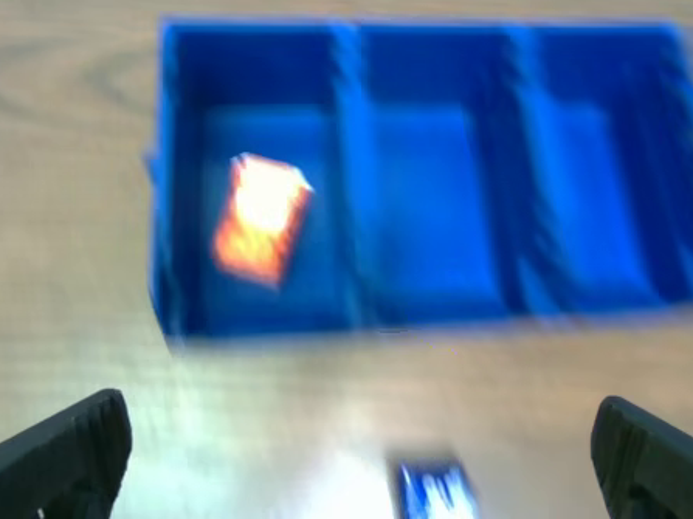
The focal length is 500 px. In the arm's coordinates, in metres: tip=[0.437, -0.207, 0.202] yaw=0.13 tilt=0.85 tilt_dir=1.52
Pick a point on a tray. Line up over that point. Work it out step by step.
Tray: pixel (424, 31)
Where the gripper would land: (301, 428)
Offset right in the picture ≈ 0.051 m
Offset up in the picture ≈ 0.213 m
Picture right, in the arm's axes = (cos(yaw), sin(yaw)) = (cos(0.13), sin(0.13)) = (0.992, 0.130)
Picture up, in the arm's axes = (-sin(yaw), cos(yaw)) = (-0.130, 0.992)
Move = offset right × picture right + offset up × picture up = 0.051 × (0.992, 0.130) + 0.213 × (-0.130, 0.992) = (0.023, 0.218) m
New position = tip + move = (0.437, -0.207) + (0.023, 0.218) = (0.460, 0.011) m
Length of the move = √(0.023² + 0.218²) = 0.219 m
Lined up before the move (within 0.02 m)? 0.219 ≥ 0.02, so no
